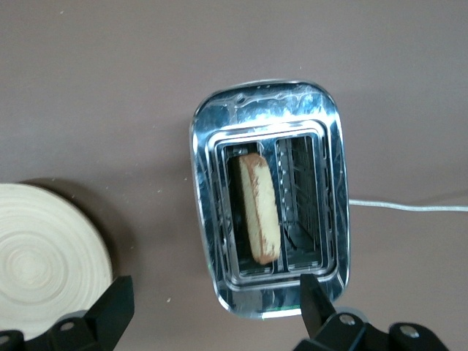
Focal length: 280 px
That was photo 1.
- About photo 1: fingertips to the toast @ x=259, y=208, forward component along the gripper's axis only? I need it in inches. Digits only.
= 3.6
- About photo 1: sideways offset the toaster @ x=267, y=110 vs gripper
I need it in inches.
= 1.7 right
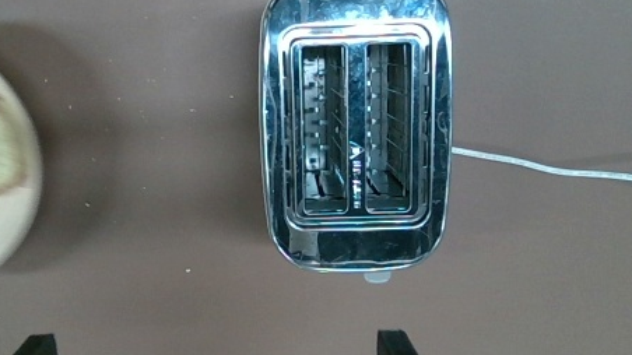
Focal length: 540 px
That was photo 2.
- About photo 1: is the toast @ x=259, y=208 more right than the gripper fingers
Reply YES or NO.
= YES
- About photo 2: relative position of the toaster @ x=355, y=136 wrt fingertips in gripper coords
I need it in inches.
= 3.8 right, 1.3 up and 11.1 forward
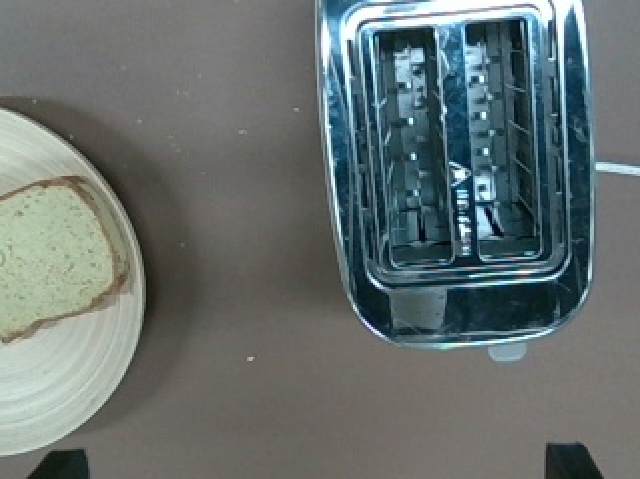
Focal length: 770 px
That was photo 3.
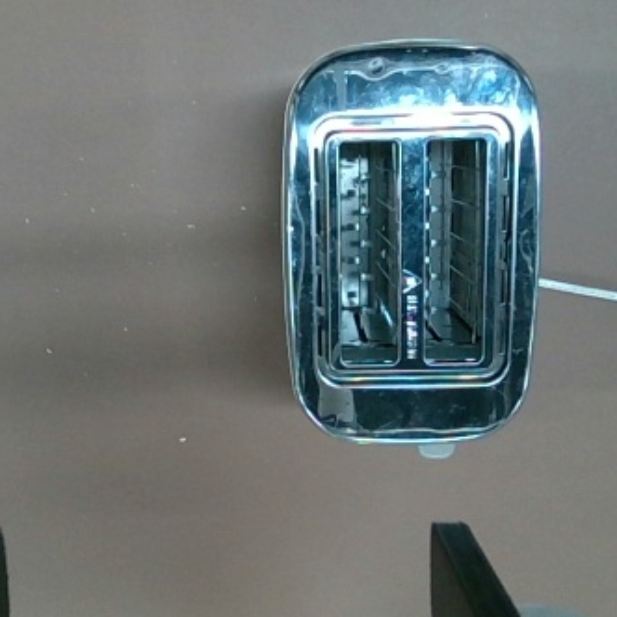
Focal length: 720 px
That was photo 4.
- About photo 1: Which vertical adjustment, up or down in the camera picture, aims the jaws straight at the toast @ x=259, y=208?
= up
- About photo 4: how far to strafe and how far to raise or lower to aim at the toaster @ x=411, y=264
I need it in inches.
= 4.1 right and 1.3 up
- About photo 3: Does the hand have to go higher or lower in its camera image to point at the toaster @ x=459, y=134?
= up
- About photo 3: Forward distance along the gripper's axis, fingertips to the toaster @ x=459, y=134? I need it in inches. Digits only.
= 11.4
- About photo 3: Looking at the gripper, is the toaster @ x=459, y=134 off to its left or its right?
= right
